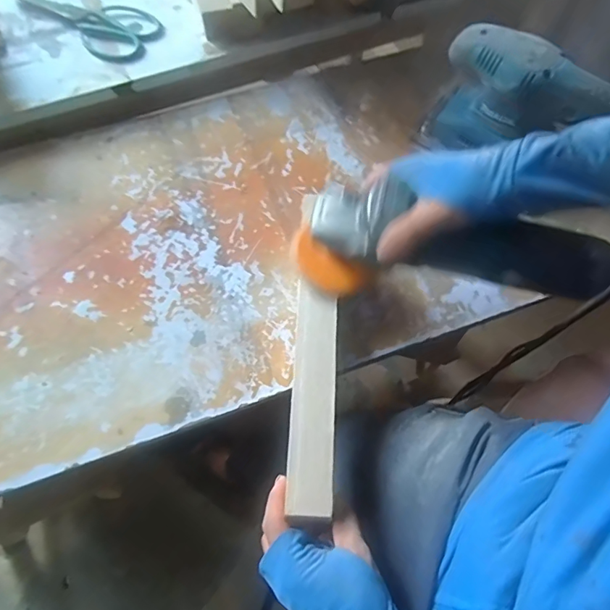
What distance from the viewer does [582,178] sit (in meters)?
0.349

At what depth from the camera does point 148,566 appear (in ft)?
3.576

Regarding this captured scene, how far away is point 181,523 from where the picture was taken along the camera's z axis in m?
1.121

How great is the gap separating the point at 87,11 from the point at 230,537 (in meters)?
1.080

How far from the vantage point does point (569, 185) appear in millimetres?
354

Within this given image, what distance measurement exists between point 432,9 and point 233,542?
1.151 metres

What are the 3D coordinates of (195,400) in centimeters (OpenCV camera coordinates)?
(-11.5, 10.1, 49.6)

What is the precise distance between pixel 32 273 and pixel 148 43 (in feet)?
1.189

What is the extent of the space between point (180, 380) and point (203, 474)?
0.695 m

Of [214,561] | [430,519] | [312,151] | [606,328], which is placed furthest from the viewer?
[606,328]

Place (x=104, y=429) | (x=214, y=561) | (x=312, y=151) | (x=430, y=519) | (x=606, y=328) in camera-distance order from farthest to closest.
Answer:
(x=606, y=328) → (x=214, y=561) → (x=312, y=151) → (x=104, y=429) → (x=430, y=519)

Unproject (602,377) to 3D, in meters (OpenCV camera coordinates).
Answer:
(0.362, 0.089, 0.567)

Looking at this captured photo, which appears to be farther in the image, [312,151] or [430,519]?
[312,151]

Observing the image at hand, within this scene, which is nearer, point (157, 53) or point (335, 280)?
point (335, 280)

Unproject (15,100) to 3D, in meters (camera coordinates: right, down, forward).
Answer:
(-0.381, -0.270, 0.623)

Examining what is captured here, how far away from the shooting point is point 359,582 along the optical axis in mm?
364

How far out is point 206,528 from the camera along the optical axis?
1120mm

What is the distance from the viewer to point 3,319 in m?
0.531

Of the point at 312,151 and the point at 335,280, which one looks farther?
the point at 312,151

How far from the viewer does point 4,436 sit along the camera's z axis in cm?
48.0

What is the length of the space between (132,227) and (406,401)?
90.1 cm

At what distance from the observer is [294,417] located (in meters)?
0.435

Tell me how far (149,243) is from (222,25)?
0.325m
